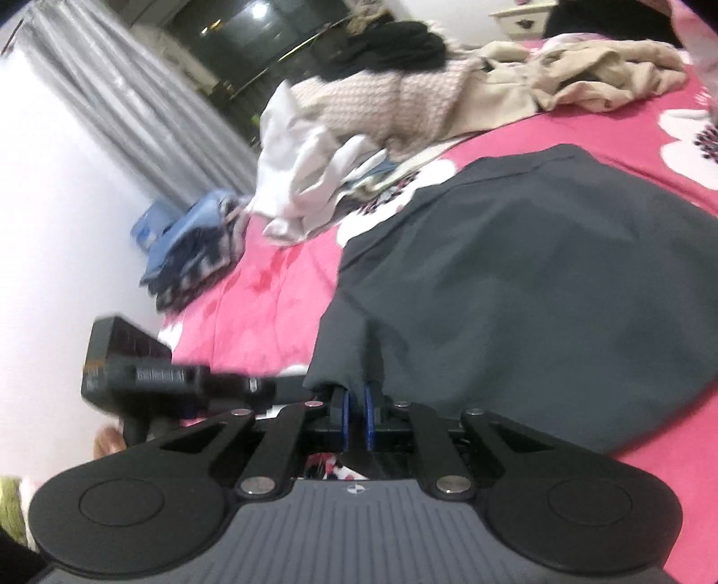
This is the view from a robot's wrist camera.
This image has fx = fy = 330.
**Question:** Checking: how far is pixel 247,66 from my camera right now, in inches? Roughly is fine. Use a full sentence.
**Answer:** Pixel 247,66 appears at a camera distance of 92 in.

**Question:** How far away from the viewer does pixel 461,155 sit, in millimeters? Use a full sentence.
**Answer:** Pixel 461,155 is at a depth of 397 mm.

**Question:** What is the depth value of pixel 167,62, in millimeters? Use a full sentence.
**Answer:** Pixel 167,62 appears at a camera distance of 1131 mm.

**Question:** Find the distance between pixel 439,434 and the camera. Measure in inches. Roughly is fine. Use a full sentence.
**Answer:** Pixel 439,434 is at a depth of 3 in.

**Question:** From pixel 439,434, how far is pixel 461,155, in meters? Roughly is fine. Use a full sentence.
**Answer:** The Euclidean distance from pixel 439,434 to pixel 461,155 measures 0.41 m.

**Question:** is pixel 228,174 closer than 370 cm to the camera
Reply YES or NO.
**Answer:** YES

